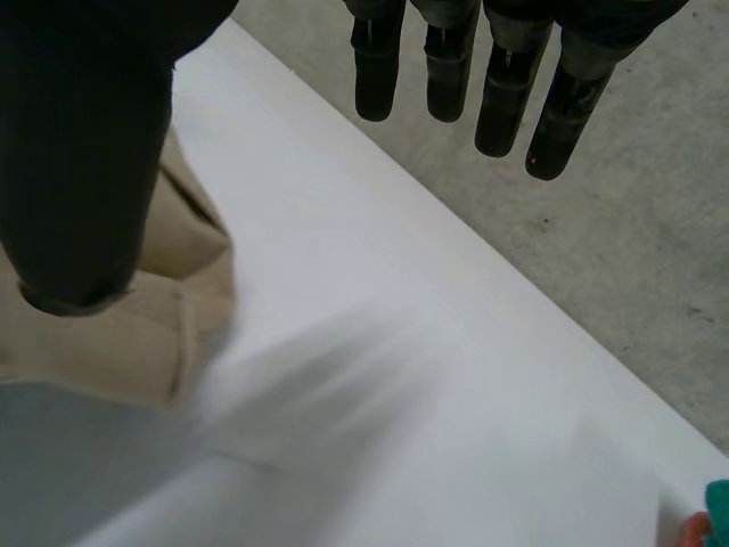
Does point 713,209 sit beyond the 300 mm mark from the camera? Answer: yes
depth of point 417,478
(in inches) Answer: 11 in
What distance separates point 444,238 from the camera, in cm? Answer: 58 cm
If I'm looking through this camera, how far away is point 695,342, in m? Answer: 0.54 m
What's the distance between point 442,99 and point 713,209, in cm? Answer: 50 cm
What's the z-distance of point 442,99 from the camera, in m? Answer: 0.16 m
